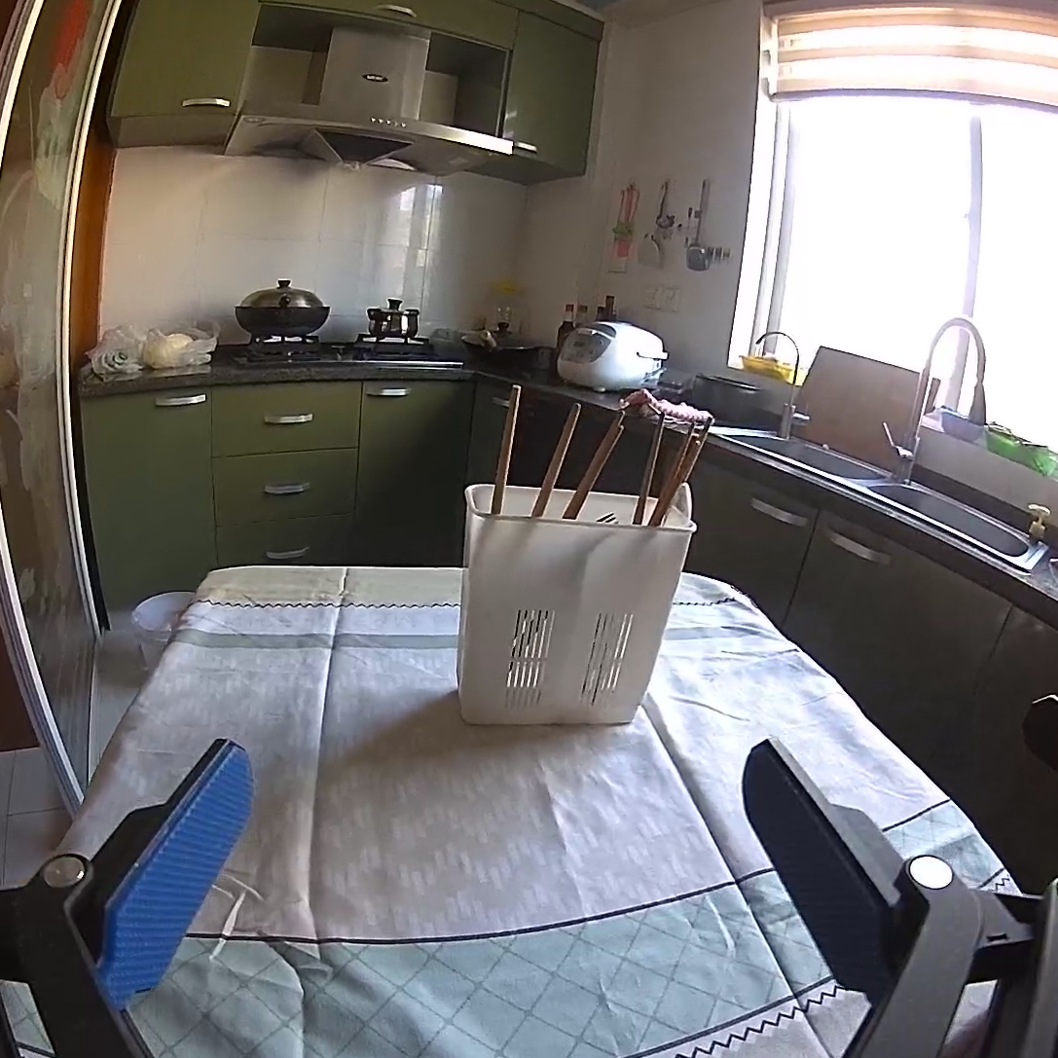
Would a 0.19 m slot accommodate the white utensil basket at column 568, row 604 widthwise?
1. No
2. Yes
=> 2.
checking depth order, the white utensil basket at column 568, row 604 or the white bucket at column 158, row 613 nearer the camera?
1. the white bucket
2. the white utensil basket
=> 2.
What's the camera's distance to the white rice cooker?
1. 0.80 m
2. 1.64 m
=> 2.
